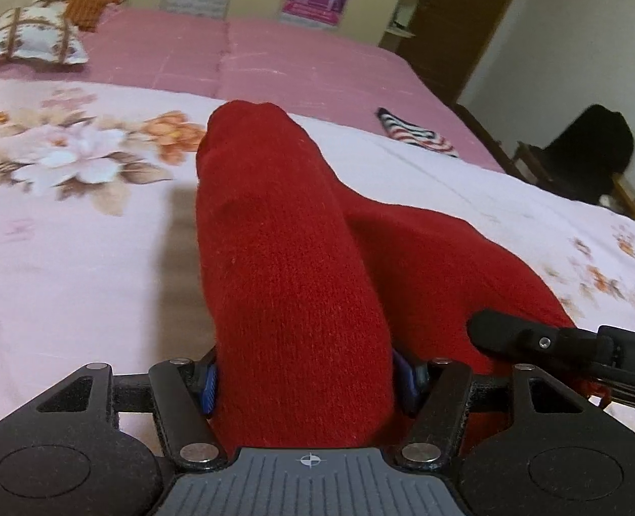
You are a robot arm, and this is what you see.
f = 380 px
Could you work out the distance between the surface at (560, 245) and the surface at (403, 0) in cm? Answer in a sentence.
=> Between the surface at (560, 245) and the surface at (403, 0), the distance is 283.3 cm.
Find a striped garment and give the pixel.
=> (415, 133)
Give a pixel on a red knitted garment, and its distance along the optical axis in cm.
=> (291, 267), 12.4 cm
If I'm looking through this camera, how far away is the floral bedspread at (33, 257) in cm? Answer in a sentence.
=> The camera is separated from the floral bedspread at (33, 257) by 19.9 cm.
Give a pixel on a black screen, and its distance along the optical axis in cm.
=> I can't tell, because I don't see any black screen.
